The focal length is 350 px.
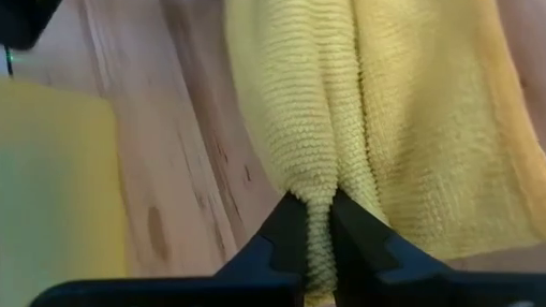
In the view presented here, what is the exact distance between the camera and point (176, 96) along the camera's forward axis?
0.170m

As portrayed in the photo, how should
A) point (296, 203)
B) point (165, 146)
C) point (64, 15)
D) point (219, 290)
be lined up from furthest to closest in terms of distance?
point (64, 15) → point (165, 146) → point (296, 203) → point (219, 290)

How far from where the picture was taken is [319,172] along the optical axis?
9.7cm

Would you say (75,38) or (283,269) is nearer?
(283,269)

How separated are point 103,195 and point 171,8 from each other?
0.121 meters

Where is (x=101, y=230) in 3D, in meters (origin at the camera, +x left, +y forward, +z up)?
(0.104, 0.212, -0.046)

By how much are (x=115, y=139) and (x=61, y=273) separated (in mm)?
82

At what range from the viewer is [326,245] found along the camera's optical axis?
8.7 cm

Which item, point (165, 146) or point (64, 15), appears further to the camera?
point (64, 15)

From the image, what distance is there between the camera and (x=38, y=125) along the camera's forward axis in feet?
0.677

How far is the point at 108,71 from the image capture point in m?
0.221

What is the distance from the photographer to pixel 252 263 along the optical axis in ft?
0.206

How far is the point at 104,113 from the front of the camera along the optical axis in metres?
0.223

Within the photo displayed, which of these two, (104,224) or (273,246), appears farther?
(104,224)

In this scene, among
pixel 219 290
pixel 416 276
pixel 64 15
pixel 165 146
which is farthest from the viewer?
pixel 64 15

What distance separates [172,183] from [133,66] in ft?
0.244

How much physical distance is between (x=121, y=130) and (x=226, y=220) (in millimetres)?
106

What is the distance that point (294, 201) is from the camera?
95 millimetres

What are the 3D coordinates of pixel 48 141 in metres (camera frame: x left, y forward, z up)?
(0.133, 0.207, 0.007)

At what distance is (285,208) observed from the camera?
89 mm

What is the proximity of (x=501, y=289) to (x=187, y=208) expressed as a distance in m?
0.148

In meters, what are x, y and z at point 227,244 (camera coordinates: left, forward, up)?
(0.019, 0.148, -0.038)

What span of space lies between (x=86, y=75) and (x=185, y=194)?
142mm
